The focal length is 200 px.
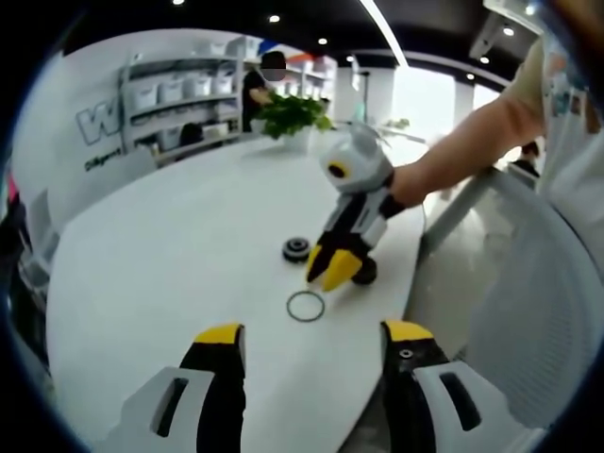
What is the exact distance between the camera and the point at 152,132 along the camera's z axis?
167.5cm

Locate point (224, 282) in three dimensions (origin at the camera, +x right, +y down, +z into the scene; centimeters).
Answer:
(-11.6, 6.9, 25.1)

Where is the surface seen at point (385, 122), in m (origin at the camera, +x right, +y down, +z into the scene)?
(1.967, -2.827, 4.348)

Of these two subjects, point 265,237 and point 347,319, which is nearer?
point 347,319

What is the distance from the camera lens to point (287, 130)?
0.815 meters

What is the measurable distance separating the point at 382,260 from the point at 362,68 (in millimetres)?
5853

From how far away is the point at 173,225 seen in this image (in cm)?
37.1

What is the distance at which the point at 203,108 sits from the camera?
2.117 metres

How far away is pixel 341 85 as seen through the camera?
413.1cm

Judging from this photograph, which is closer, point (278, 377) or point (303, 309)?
point (278, 377)

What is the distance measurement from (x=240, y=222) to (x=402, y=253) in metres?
0.302

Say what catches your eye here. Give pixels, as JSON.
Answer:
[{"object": "ring", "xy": [305, 307]}]

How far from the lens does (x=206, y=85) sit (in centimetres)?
157.5

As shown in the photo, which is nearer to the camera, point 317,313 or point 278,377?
point 278,377

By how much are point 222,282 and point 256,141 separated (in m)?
1.277

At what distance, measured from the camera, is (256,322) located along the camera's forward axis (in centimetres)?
20.5

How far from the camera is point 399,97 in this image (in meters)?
3.852

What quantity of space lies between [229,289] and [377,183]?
22.7 centimetres
